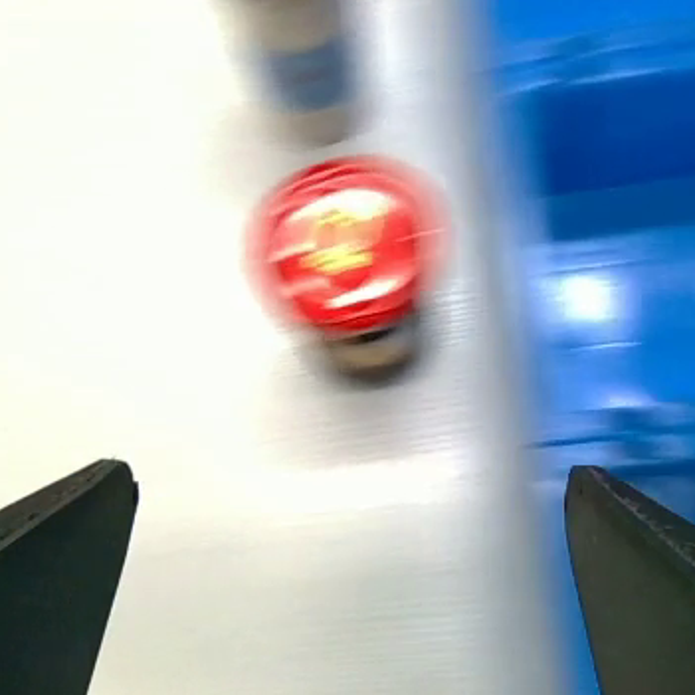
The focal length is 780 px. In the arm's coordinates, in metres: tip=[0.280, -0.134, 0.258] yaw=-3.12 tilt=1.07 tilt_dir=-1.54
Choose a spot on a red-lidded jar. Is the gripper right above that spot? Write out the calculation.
Red-lidded jar: pixel (351, 226)
Going straight down, the gripper lands at: (383, 518)
Error right in the image ~ -0.007 m
Error up in the image ~ 0.098 m
Image right, in the arm's axes = (cos(yaw), sin(yaw)) = (cos(-3.12), sin(-3.12)) = (-1.000, -0.022)
Image up, in the arm's axes = (-sin(yaw), cos(yaw)) = (0.022, -1.000)
Move = error right * image right + error up * image up = -0.007 * (-1.000, -0.022) + 0.098 * (0.022, -1.000) = (0.009, -0.098) m
Goal = tip + move = (0.280, -0.134) + (0.009, -0.098) = (0.289, -0.232) m
Length of the move = sqrt(0.009**2 + (-0.098)**2) = 0.098 m
Lined up (within 0.02 m)? 0.098 >= 0.02, so no
